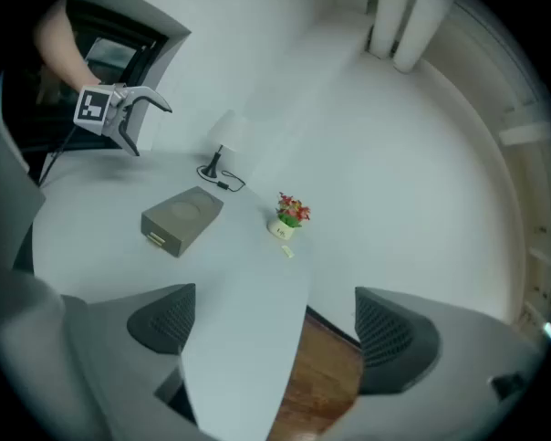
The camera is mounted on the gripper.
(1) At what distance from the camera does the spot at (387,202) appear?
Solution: 86.3 cm
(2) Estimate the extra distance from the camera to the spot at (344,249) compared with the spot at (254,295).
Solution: 71.2 cm
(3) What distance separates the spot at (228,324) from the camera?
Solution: 23.3 cm
